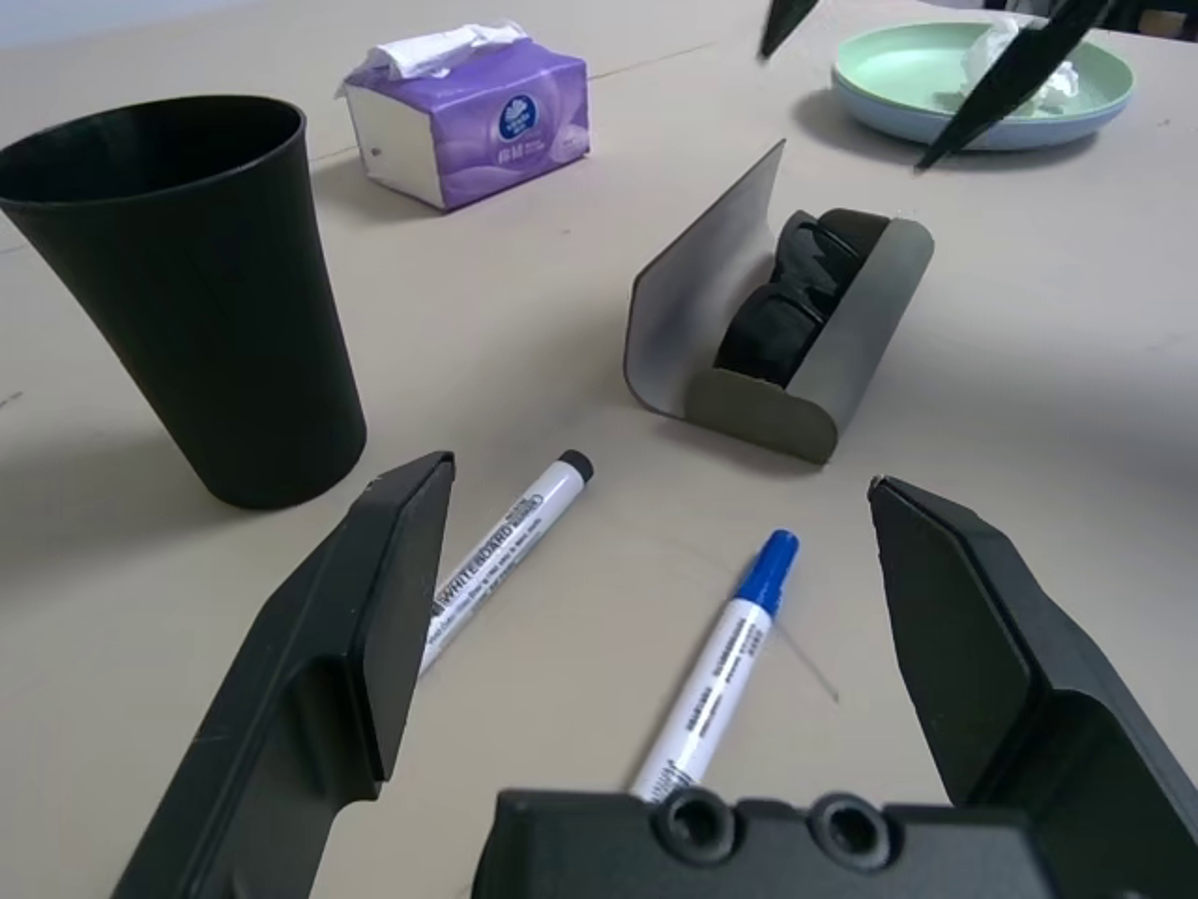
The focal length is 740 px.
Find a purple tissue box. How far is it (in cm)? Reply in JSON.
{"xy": [478, 122], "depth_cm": 42.1}
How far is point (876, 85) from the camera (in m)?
0.547
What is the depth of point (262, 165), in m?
0.192
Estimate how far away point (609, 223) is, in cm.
42.2
